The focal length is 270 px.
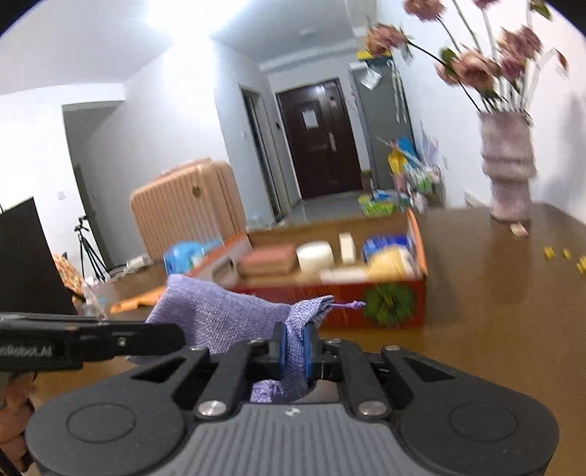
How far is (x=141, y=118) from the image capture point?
2.724 metres

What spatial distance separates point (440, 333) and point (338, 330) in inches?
4.58

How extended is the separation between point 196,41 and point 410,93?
2401 millimetres

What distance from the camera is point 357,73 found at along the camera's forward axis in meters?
2.396

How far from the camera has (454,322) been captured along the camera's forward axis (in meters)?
0.261

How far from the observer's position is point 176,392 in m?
0.059

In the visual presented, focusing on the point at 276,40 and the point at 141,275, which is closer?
the point at 141,275

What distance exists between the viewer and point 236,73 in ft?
9.846

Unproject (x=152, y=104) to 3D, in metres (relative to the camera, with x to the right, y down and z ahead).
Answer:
(-1.754, -1.984, 2.613)

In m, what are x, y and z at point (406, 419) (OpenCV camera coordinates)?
(0.024, 0.033, 0.048)

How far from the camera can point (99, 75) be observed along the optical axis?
2.053m

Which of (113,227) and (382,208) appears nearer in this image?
(382,208)

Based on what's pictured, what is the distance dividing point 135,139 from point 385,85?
312.6 centimetres

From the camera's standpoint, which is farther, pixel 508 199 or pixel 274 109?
pixel 274 109

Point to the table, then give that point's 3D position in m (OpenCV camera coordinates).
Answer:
(487,278), at (0.269, 0.020, 0.309)

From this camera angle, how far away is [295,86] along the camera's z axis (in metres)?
4.079

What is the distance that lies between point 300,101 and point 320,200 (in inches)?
72.62

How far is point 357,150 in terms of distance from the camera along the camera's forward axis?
4.344m
